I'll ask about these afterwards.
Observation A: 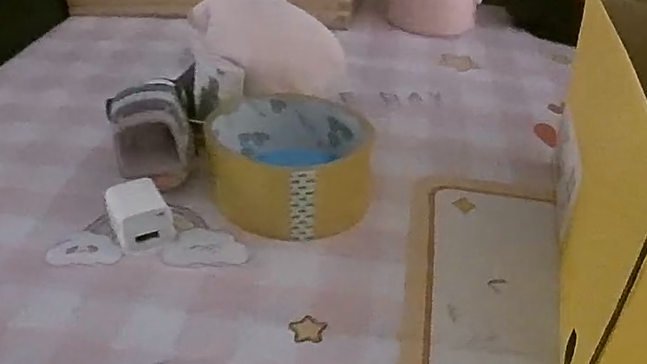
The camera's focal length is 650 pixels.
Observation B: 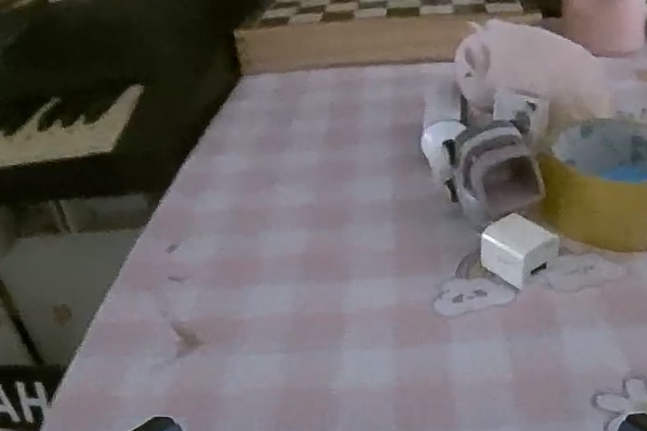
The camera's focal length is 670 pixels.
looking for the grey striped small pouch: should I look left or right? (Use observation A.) Left.
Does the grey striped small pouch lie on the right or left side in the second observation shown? Right.
